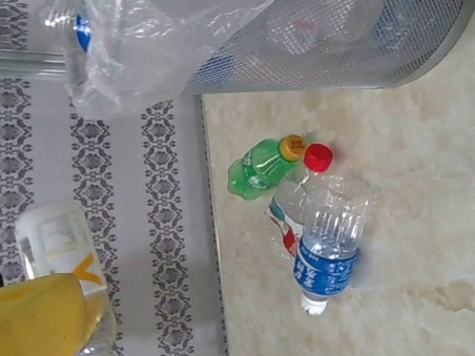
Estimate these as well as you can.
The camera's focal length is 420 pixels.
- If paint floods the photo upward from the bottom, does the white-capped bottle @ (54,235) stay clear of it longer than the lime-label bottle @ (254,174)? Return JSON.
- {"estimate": "no"}
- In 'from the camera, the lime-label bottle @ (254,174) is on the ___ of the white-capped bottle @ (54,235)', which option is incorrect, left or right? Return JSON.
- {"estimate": "left"}
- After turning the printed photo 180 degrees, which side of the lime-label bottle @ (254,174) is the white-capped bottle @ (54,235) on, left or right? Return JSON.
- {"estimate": "right"}
